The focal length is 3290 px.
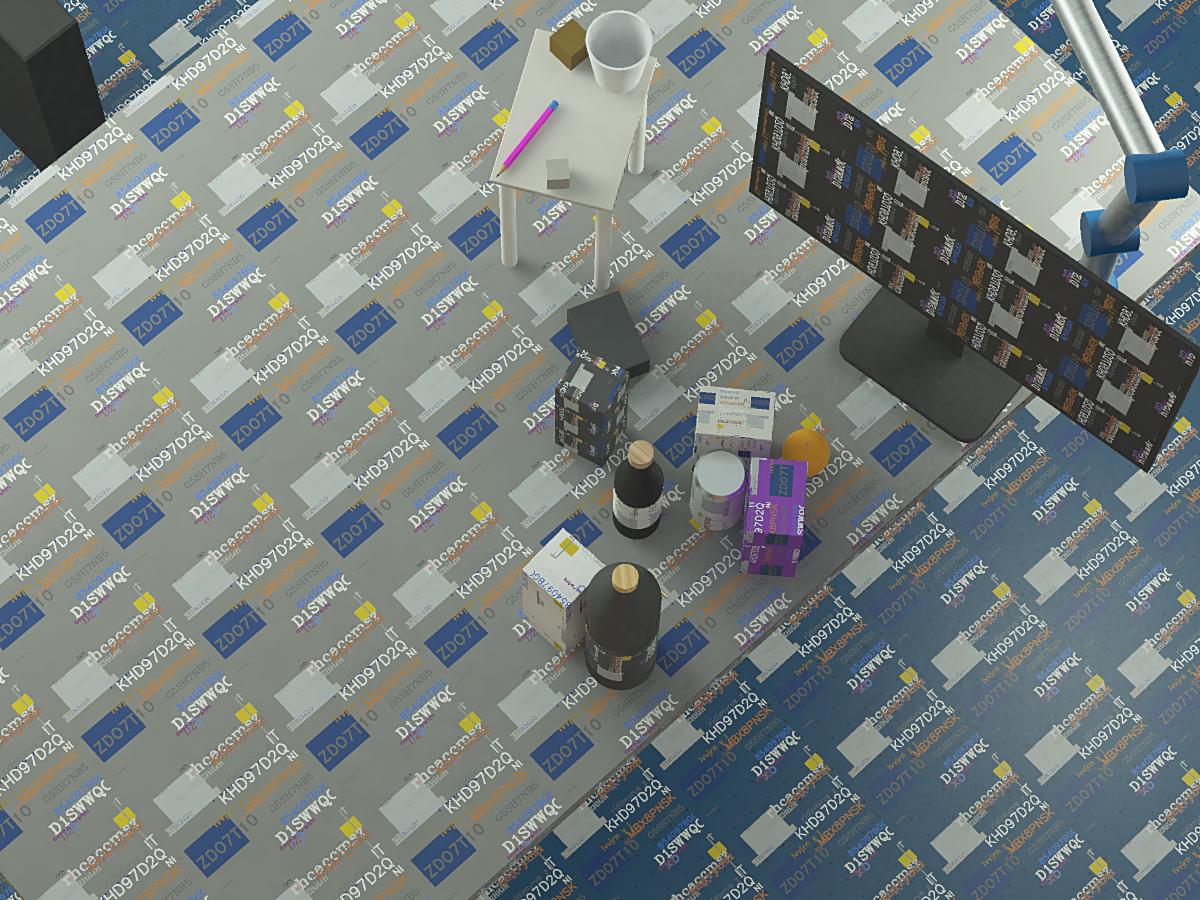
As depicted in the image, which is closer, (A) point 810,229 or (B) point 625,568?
(B) point 625,568

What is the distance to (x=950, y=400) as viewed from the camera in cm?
415.2

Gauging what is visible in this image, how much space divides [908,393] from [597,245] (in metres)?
0.439

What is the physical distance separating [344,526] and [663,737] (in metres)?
1.011

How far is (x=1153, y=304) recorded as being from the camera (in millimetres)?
5211

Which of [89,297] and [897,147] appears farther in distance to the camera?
[89,297]

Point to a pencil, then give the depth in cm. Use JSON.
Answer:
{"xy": [528, 136], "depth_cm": 397.0}

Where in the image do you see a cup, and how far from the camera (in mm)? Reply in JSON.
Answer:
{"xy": [618, 49], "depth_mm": 4009}

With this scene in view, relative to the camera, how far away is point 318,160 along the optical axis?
426.9 cm

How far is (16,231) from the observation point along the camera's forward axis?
4.229 m

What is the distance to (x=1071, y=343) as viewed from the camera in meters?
3.893

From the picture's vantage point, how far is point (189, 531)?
408.9cm

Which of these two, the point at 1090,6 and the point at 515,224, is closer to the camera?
the point at 1090,6

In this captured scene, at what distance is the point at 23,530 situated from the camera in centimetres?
408.6

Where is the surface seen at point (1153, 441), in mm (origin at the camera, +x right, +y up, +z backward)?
(667, 10, -3958)

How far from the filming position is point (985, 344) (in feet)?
13.322

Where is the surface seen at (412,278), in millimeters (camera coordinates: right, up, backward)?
(-240, 220, -4213)

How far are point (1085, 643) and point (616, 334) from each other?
47.64 inches

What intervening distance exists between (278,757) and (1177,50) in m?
2.177
